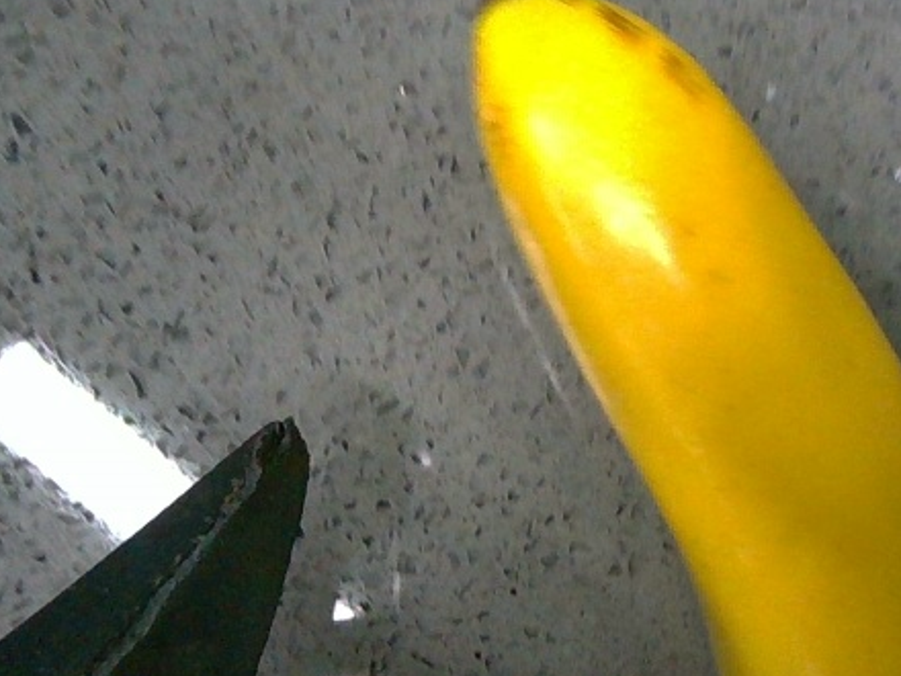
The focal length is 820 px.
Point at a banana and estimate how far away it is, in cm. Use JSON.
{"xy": [752, 386], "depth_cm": 8.9}
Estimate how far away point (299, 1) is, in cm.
13.7
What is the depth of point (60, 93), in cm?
13.0
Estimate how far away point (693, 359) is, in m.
0.090
